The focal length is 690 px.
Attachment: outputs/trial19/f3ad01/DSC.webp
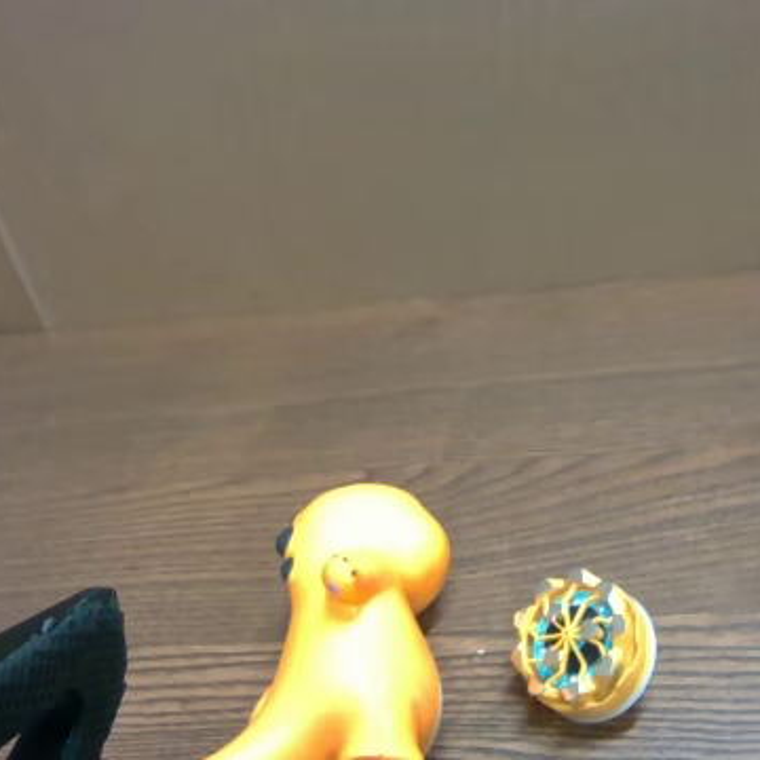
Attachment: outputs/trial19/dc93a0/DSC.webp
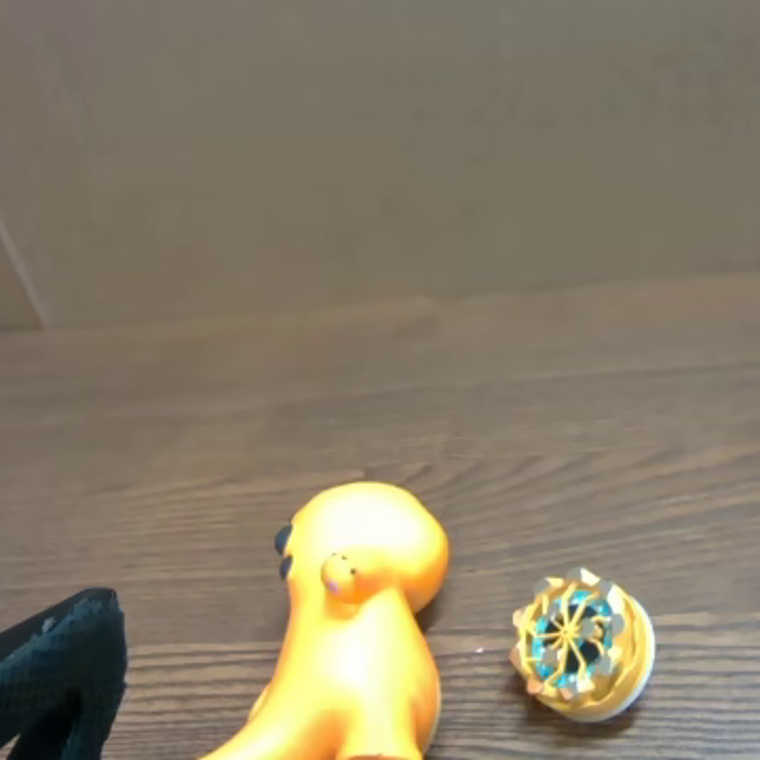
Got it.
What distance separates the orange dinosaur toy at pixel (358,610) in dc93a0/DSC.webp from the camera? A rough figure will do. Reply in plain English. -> Estimated at 0.23 meters.
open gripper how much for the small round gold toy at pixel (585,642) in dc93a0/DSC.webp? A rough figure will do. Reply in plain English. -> roughly 0.05 meters
